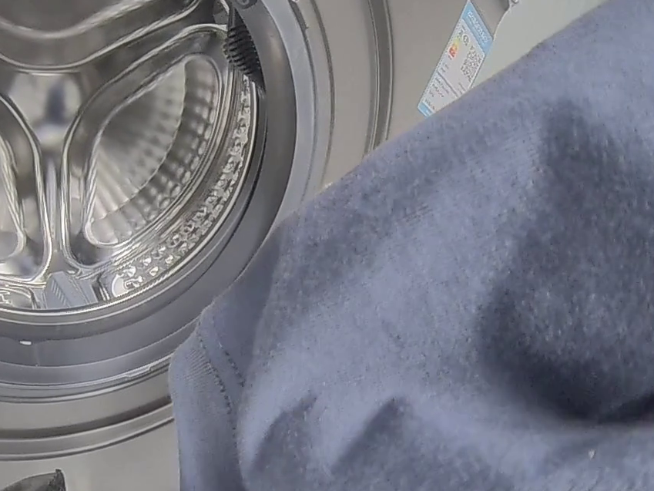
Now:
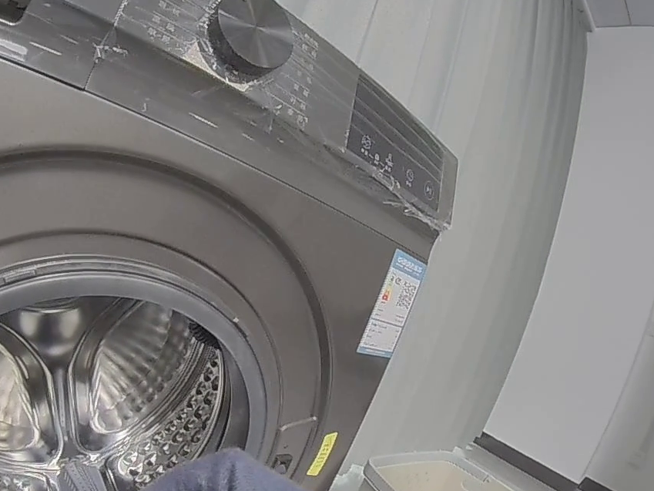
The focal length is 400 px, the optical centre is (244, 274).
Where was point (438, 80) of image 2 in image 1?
out of view
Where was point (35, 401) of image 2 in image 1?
[23, 201]
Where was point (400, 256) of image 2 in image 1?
[470, 10]
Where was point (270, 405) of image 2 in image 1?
[319, 146]
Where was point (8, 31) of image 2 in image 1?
out of view
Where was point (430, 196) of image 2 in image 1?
out of view
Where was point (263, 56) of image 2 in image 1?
out of view
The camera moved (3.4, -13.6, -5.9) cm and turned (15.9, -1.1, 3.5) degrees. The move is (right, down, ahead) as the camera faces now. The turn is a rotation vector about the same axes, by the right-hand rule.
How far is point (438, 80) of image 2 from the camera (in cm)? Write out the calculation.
In image 1: out of view, so can't triangulate
Depth by eye ≈ 111.0 cm
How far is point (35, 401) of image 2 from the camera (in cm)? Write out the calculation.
In image 1: (23, 201)
Lens distortion: too large to triangulate
Depth by eye ≈ 53.0 cm
